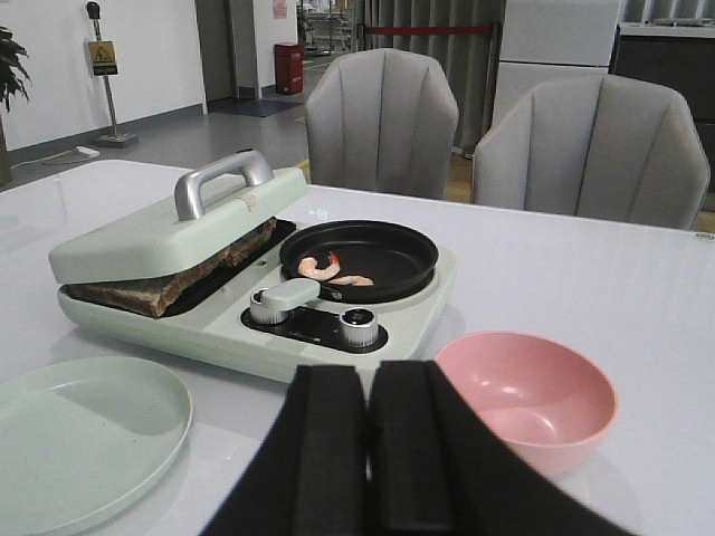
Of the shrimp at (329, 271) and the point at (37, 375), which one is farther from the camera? shrimp at (329, 271)
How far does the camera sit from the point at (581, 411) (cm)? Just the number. 41.2
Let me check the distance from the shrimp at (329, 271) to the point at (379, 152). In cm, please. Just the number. 134.2
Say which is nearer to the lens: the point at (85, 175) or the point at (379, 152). point at (85, 175)
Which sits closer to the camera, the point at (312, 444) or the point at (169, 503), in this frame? point at (312, 444)
